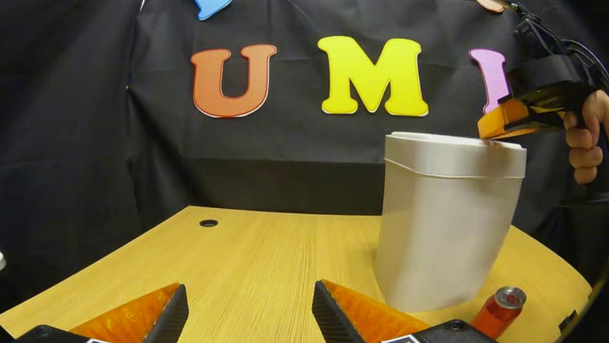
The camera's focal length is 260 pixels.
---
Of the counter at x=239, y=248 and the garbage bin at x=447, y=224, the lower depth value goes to the garbage bin.
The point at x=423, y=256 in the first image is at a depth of 0.30 metres.
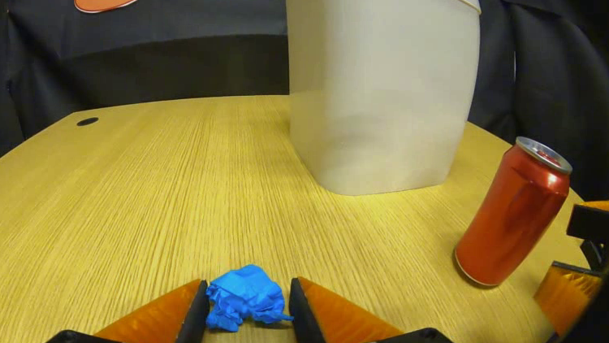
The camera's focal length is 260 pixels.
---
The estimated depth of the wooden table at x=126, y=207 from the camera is 0.19 metres.
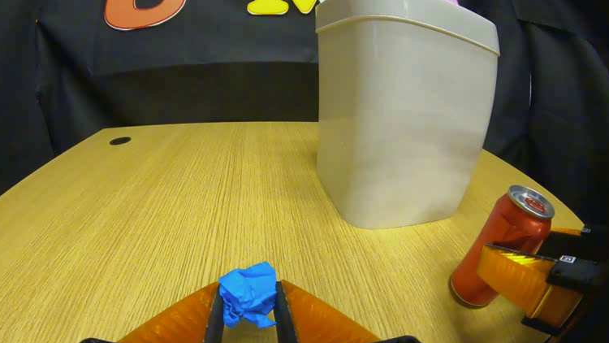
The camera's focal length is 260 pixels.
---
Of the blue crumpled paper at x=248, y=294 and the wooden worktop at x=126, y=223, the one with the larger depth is the wooden worktop.
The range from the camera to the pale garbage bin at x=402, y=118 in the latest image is 0.22 metres.
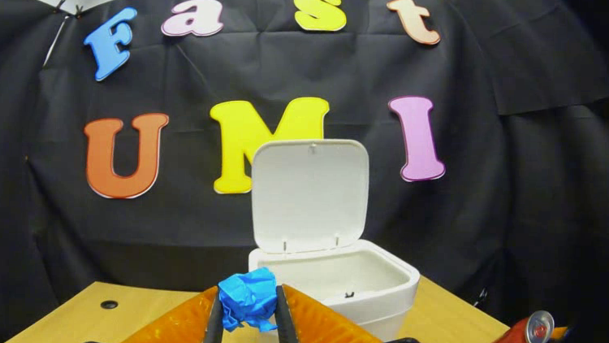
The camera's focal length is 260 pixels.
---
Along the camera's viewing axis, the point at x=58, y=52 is 0.53 metres out.
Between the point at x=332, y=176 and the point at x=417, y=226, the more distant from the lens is the point at x=417, y=226.
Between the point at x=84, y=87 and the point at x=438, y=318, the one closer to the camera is the point at x=438, y=318.
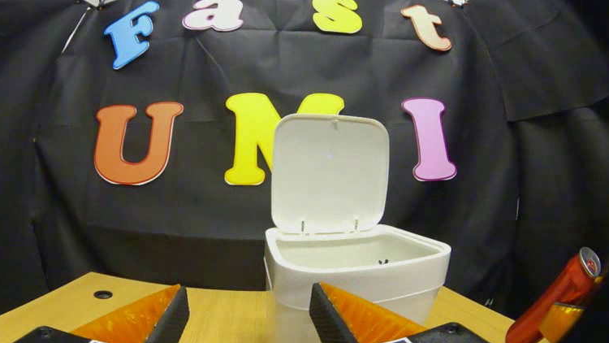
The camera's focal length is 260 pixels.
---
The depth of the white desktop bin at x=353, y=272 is 0.18 metres.
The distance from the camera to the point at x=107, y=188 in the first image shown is 0.66 metres.
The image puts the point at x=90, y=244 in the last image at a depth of 0.54 metres.
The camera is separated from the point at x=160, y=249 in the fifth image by 0.58 metres.
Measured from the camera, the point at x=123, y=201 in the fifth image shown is 0.58 metres away.
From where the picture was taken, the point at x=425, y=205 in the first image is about 0.29 metres away.
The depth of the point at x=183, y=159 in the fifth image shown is 0.64 metres.
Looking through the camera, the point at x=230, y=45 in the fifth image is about 0.71 metres away.
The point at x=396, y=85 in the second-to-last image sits 0.77 metres from the camera.
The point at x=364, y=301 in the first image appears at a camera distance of 0.12 metres.
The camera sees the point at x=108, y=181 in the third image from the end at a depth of 0.31 metres.
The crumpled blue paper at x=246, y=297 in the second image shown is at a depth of 0.12 metres.
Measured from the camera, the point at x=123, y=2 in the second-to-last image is 0.61 metres away.
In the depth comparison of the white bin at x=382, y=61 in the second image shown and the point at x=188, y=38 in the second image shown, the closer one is the white bin at x=382, y=61 in the second image shown.
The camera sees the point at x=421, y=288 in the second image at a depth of 0.15 metres.
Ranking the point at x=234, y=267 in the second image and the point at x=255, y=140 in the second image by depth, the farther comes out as the point at x=255, y=140 in the second image.
